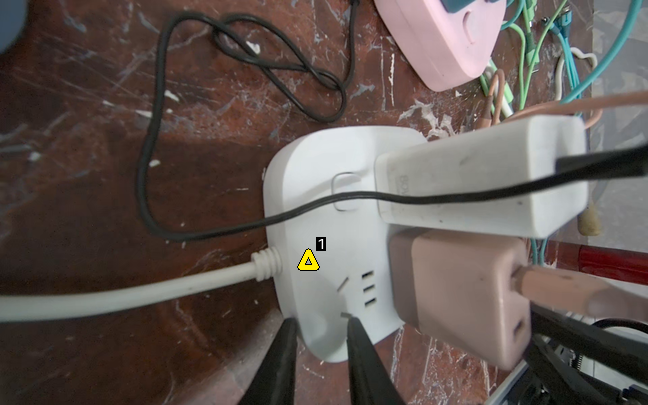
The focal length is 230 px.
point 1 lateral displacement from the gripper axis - left 0.4 centimeters
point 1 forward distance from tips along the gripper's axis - 1.0 centimeters
